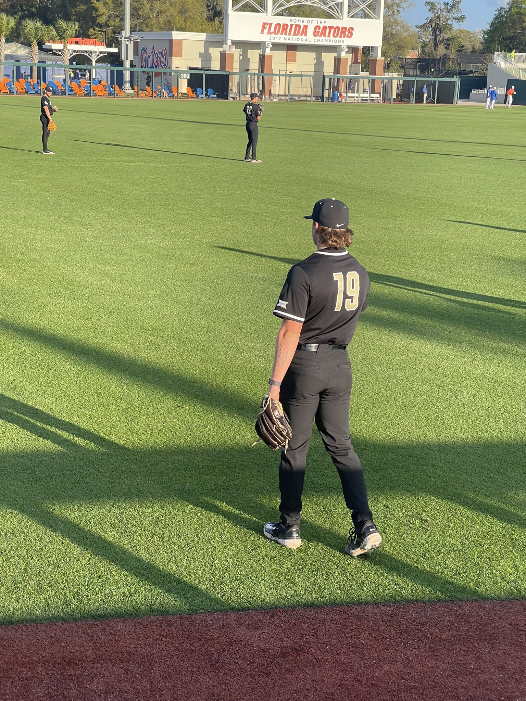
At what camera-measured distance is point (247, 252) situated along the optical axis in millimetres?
11930

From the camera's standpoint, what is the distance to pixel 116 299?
366 inches

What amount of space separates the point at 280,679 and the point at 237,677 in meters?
0.20

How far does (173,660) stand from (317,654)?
689mm

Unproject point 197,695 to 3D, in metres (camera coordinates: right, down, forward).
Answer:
(-0.29, 1.54, 3.32)

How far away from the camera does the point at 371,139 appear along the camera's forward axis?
31922 mm

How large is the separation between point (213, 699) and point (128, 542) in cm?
141

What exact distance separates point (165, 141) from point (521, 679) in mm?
27005

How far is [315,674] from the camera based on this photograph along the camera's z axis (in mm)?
3473

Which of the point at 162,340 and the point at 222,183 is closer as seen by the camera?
the point at 162,340

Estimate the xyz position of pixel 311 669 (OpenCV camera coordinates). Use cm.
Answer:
(23, 150, 350)

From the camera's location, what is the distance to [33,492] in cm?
502

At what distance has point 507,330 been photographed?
8688 millimetres

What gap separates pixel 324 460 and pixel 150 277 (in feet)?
17.7

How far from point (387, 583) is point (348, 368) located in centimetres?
123

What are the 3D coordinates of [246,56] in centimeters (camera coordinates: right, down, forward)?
(-164, -2914, 7375)

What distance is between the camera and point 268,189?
60.1 ft

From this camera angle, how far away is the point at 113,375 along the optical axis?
23.1 feet

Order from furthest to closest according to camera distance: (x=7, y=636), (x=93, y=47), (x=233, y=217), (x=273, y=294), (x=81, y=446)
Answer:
1. (x=93, y=47)
2. (x=233, y=217)
3. (x=273, y=294)
4. (x=81, y=446)
5. (x=7, y=636)

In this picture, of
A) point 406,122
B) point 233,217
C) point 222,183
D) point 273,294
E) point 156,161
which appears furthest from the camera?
point 406,122

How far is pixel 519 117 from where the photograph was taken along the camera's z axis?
5216 centimetres

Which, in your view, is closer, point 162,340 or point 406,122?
point 162,340

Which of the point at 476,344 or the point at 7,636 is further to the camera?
the point at 476,344
